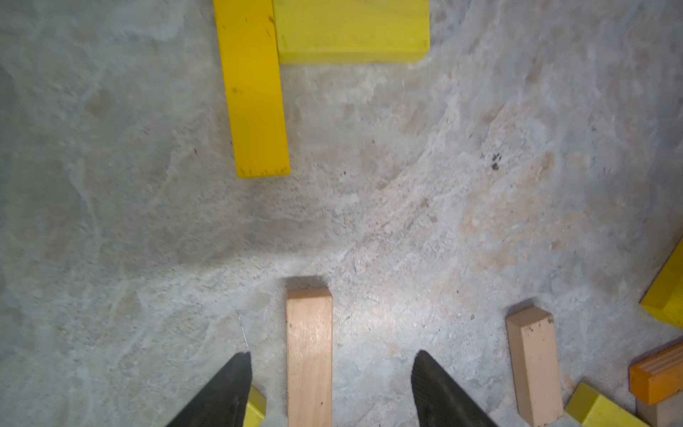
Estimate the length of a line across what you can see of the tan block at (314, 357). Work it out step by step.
True size ≈ 2.8 cm
Edge pixels: (286, 357), (332, 357)
Size in the image = 332 - 286 = 46 px
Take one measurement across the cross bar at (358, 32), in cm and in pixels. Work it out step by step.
True size ≈ 8.7 cm
Edge pixels: (275, 32), (429, 32)
Size in the image = 429 - 275 = 154 px
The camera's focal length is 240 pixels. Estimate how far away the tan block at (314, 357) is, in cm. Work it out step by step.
Distance = focal length * true size / size in the image = 240 * 2.8 / 46 = 14.6 cm
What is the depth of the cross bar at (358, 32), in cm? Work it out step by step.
Distance = focal length * true size / size in the image = 240 * 8.7 / 154 = 13.6 cm
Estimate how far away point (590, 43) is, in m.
0.17
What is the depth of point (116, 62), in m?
0.12
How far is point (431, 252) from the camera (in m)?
0.17
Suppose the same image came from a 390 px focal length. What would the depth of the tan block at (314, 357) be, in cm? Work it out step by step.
Distance = focal length * true size / size in the image = 390 * 2.8 / 46 = 23.7 cm
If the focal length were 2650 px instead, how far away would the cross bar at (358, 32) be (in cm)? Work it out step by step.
Distance = focal length * true size / size in the image = 2650 * 8.7 / 154 = 149.7 cm
